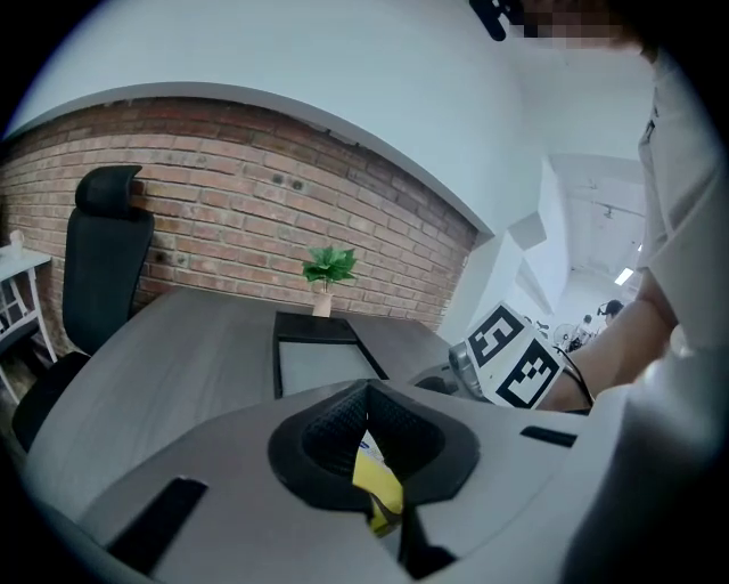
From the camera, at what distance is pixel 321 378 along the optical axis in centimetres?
29.0

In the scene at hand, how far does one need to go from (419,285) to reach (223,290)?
0.93 meters

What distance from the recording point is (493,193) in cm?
75.3

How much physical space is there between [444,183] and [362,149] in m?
0.36

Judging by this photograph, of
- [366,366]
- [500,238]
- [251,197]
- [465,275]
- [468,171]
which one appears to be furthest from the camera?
[465,275]

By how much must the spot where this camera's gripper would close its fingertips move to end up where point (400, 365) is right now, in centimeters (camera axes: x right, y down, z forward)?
(10.8, 18.1, 40.5)

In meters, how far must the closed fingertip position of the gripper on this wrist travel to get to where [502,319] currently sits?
0.13

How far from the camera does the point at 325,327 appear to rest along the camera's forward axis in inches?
17.10

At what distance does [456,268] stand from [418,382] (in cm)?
100.8

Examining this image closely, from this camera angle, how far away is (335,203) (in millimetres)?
613

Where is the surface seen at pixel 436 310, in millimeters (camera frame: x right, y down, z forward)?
(484, 127, 1084)

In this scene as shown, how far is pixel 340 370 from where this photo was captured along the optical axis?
1.069 feet

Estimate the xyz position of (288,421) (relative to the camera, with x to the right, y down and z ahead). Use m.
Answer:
(-0.032, 0.056, 0.061)

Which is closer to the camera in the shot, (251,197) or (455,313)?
(251,197)

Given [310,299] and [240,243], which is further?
[310,299]

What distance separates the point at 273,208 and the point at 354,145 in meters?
0.39

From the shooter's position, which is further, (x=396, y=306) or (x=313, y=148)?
(x=396, y=306)

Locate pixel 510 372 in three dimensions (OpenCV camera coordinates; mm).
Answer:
(109, 60, 98)

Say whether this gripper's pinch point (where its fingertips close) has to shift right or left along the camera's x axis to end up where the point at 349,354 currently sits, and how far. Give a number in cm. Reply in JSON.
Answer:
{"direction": "left", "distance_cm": 4.2}

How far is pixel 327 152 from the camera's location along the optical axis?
52.6 centimetres

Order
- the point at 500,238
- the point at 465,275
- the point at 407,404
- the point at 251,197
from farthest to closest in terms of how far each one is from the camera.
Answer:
the point at 465,275, the point at 500,238, the point at 251,197, the point at 407,404

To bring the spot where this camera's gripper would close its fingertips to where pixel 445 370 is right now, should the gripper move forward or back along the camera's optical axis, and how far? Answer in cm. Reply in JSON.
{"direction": "forward", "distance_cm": 8.7}

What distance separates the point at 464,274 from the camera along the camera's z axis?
1.06 metres

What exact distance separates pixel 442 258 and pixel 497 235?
1.310 ft

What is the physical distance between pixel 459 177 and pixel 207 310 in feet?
3.60

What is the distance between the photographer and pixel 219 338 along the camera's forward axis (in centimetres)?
34.7

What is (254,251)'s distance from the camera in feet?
1.82
